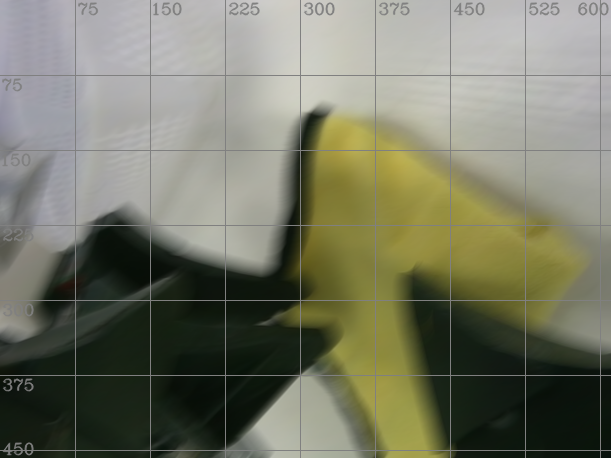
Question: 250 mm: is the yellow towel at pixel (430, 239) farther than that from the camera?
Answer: No

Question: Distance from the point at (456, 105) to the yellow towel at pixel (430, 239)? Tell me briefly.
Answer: The distance is about 61 mm.

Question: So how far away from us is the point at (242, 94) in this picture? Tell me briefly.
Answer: Roughly 291 mm.

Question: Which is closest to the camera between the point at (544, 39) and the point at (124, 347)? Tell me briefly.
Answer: That's the point at (124, 347).

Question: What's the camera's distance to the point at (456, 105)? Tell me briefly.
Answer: Close to 166 mm.

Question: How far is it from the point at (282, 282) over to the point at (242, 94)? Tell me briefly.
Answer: Roughly 156 mm.

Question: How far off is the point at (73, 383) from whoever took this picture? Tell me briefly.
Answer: Somewhere near 77 mm.

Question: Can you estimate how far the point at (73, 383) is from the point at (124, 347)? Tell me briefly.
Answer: Close to 21 mm.

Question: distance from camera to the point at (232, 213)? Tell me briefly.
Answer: Its depth is about 339 mm.

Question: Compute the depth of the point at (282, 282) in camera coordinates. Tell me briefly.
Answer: Close to 225 mm.

